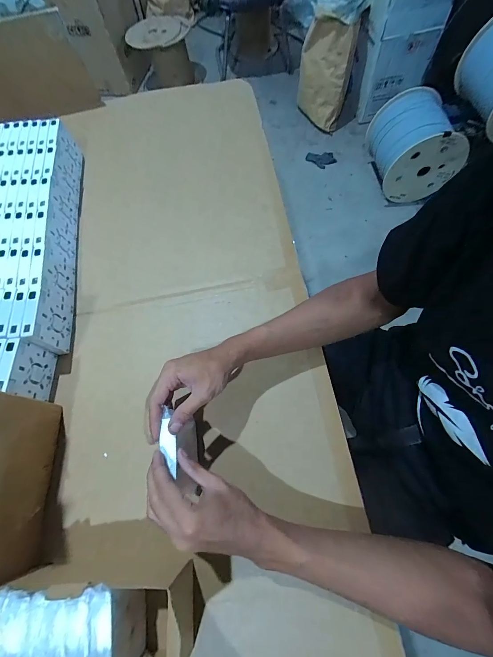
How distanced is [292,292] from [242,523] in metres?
0.35

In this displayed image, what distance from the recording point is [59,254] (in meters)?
0.55

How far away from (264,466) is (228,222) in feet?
1.48

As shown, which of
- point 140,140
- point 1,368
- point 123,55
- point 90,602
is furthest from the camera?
point 123,55

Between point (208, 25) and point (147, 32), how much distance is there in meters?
0.74

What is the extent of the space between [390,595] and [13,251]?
70.7cm

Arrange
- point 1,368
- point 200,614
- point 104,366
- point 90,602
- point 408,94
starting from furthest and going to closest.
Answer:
point 408,94 → point 104,366 → point 1,368 → point 200,614 → point 90,602

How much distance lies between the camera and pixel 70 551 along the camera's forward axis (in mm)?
394

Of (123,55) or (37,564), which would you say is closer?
(37,564)

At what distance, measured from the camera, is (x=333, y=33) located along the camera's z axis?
4.514ft

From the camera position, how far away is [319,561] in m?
0.31

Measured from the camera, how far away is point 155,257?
60.7 cm

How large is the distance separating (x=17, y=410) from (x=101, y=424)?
115mm

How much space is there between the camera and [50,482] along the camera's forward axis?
433 mm

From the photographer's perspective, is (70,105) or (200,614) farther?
(70,105)

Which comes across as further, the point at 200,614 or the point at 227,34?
the point at 227,34

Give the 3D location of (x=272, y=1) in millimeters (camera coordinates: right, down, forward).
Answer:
(153, -1961, 1754)

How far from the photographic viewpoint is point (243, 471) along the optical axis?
42.5 centimetres

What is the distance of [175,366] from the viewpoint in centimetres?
37.1

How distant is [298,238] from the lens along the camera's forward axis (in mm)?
1437

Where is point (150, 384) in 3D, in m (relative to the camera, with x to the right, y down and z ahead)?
(-0.162, 0.095, 0.496)

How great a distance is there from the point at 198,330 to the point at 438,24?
192.1cm

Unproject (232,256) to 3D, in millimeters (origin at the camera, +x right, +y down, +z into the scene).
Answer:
(-28, -138, 560)
